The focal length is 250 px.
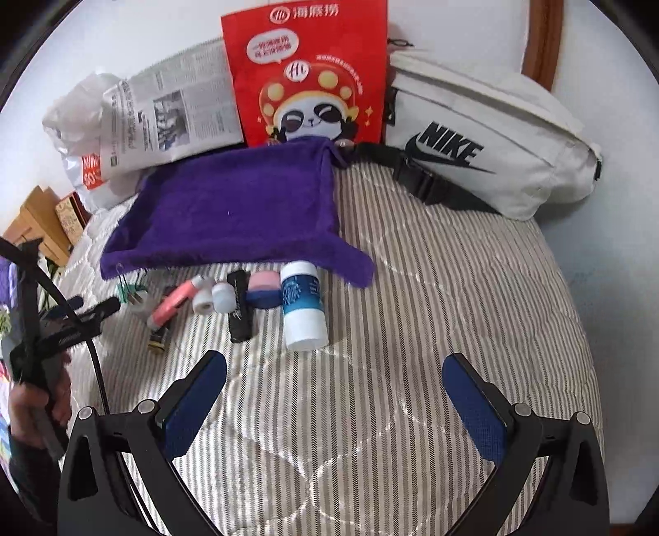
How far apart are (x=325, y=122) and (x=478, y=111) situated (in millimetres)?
225

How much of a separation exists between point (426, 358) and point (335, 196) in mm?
236

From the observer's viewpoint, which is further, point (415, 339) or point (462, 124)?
point (462, 124)

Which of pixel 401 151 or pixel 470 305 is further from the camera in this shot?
pixel 401 151

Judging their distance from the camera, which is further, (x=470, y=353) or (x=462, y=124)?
(x=462, y=124)

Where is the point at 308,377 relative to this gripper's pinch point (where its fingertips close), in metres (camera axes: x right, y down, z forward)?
(-0.024, 0.047, 0.078)

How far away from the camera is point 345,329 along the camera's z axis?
230mm

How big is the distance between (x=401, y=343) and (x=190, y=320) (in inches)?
8.55

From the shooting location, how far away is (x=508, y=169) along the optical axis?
246mm

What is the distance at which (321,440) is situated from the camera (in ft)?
0.577

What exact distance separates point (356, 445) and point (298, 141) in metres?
0.401

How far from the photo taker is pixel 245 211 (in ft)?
1.043

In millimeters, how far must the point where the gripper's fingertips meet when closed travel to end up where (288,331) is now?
82

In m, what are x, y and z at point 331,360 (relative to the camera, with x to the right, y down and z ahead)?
(-0.003, 0.070, 0.214)

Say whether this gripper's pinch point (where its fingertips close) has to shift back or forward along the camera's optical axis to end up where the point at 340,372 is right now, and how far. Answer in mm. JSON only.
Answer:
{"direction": "forward", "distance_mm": 79}

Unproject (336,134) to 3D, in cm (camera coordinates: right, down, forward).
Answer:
(0.3, -23.2, 35.6)

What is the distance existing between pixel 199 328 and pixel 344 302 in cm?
15.3

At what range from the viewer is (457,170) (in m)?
0.302

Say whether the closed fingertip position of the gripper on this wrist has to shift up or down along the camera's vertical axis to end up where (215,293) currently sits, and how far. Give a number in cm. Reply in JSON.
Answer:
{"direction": "up", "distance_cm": 2.4}

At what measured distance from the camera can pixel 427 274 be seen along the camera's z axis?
0.258 meters

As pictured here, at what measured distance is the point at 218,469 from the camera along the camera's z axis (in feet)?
0.517

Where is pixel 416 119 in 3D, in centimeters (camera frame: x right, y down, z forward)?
(11.7, -23.1, 29.7)

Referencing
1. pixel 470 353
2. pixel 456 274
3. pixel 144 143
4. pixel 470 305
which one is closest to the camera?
pixel 470 353

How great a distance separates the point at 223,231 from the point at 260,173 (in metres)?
0.124

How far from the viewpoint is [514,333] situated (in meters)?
0.215

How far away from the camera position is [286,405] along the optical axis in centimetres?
19.3

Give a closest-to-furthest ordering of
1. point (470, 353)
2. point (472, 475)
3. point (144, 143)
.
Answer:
1. point (472, 475)
2. point (470, 353)
3. point (144, 143)
